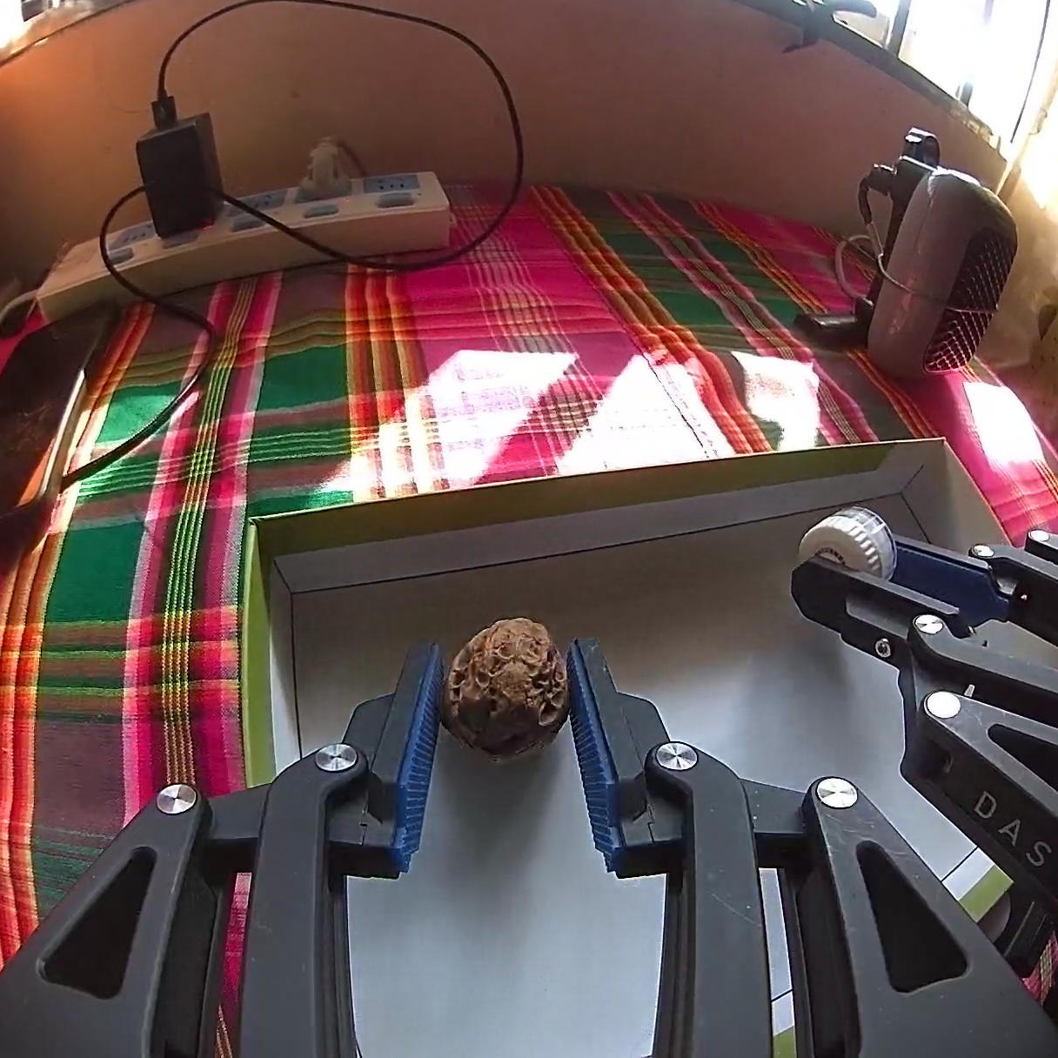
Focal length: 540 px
Query: If the black charger were pushed toward the right edge of the photo, would it get horizontally farther from the brown walnut?
Result: no
Query: Once the picture is given a quarter turn to the right, is the brown walnut positioned higher or lower than the black charger?
Result: lower
Query: With view-space z negative in front of the camera, would the brown walnut or the black charger have a z of greater magnitude? Answer the brown walnut or the black charger.
Result: the black charger
Query: If the only one of the black charger and the brown walnut left unmoved is the one nearest the lens, is the brown walnut left unmoved?
Result: yes
